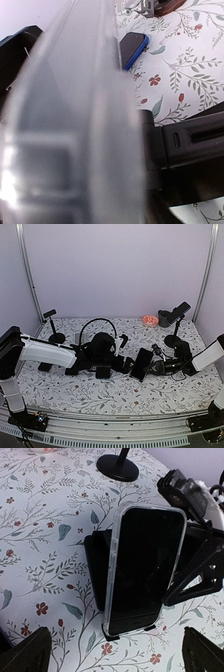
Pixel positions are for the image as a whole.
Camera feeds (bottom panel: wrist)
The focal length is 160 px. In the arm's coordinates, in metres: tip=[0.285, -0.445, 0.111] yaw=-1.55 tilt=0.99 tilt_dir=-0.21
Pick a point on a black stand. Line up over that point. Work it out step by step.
Black stand: at (97, 562)
Spot straight below the gripper: (89, 638)
Error right in the picture ~ 0.004 m
Error up in the picture ~ 0.100 m
Picture right, in the arm's axes = (cos(yaw), sin(yaw)) = (cos(-1.55), sin(-1.55)) = (0.021, -1.000)
Picture up, in the arm's axes = (-sin(yaw), cos(yaw)) = (1.000, 0.021)
Move = error right * picture right + error up * picture up = 0.004 * (0.021, -1.000) + 0.100 * (1.000, 0.021) = (0.100, -0.002) m
Target = tip + move = (0.285, -0.445) + (0.100, -0.002) = (0.385, -0.447) m
Length of the move = sqrt(0.100**2 + (-0.002)**2) = 0.100 m
Already lined up (within 0.02 m)? 0.100 >= 0.02, so no
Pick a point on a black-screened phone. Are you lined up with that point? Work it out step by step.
Black-screened phone: at (147, 569)
Spot straight below the gripper: (89, 638)
Error right in the picture ~ 0.035 m
Error up in the picture ~ 0.060 m
Picture right, in the arm's axes = (cos(yaw), sin(yaw)) = (cos(-1.55), sin(-1.55)) = (0.021, -1.000)
Picture up, in the arm's axes = (-sin(yaw), cos(yaw)) = (1.000, 0.021)
Move = error right * picture right + error up * picture up = 0.035 * (0.021, -1.000) + 0.060 * (1.000, 0.021) = (0.061, -0.034) m
Target = tip + move = (0.285, -0.445) + (0.061, -0.034) = (0.346, -0.479) m
Length of the move = sqrt(0.061**2 + (-0.034)**2) = 0.070 m
Lined up (within 0.02 m)? 0.070 >= 0.02, so no
